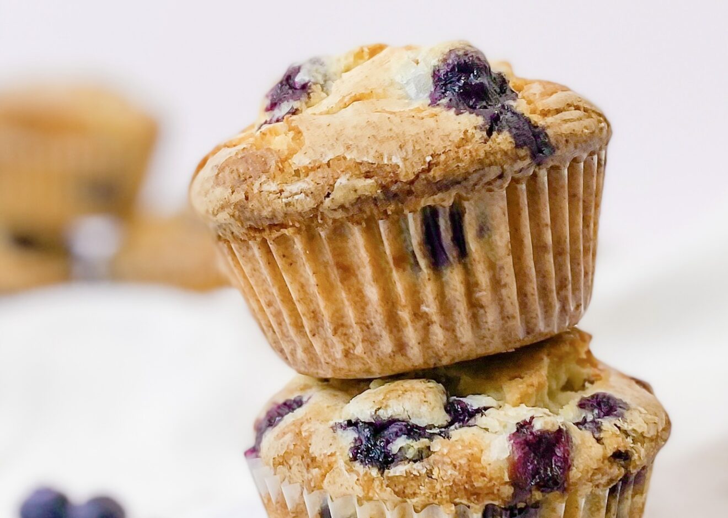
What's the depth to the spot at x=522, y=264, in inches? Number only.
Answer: 8
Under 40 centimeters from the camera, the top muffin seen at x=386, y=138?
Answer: Yes
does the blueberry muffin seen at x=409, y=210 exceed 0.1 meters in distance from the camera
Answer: Yes
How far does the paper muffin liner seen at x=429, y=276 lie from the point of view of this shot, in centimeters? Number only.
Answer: 20
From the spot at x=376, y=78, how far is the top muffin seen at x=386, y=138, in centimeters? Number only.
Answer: 2
